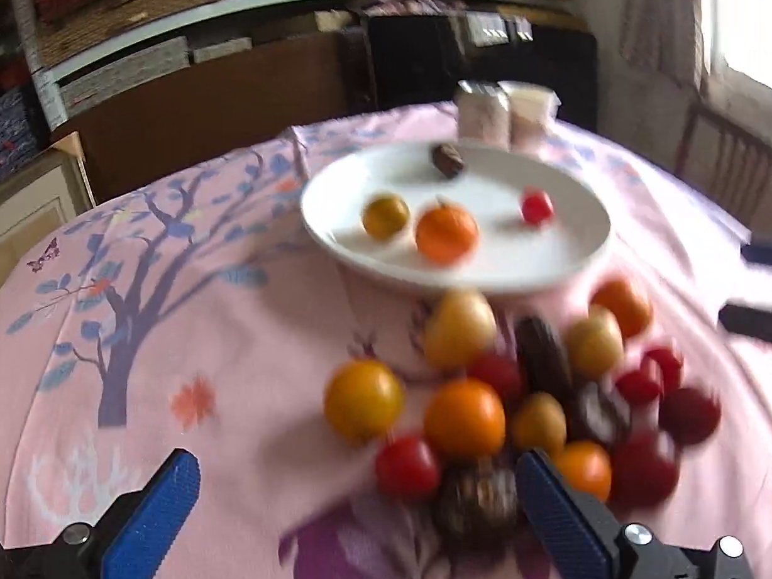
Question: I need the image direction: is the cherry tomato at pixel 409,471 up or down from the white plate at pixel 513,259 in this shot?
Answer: down

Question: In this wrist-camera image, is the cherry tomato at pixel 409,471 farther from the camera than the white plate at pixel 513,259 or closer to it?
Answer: closer

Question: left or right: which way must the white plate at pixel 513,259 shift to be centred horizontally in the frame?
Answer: left

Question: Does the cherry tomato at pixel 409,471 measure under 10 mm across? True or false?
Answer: false

